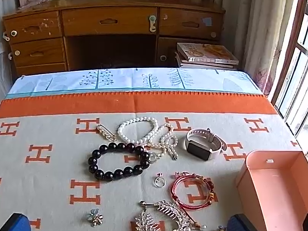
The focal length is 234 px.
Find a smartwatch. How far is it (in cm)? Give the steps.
Location: (204, 145)
Endpoints: (187, 133), (214, 152)
Apparent span = √((214 − 187)² + (152 − 133)²) = 33 px
Actual span ≈ 6.0 cm
Depth = focal length × actual span / apparent span = 234 × 6.0 / 33 = 42.5 cm
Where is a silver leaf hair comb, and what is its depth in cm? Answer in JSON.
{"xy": [160, 226], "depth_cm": 30.4}
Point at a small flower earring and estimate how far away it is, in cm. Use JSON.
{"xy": [95, 218], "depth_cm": 30.8}
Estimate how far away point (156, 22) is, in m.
1.049
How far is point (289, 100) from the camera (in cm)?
88.8
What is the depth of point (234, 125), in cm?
44.2
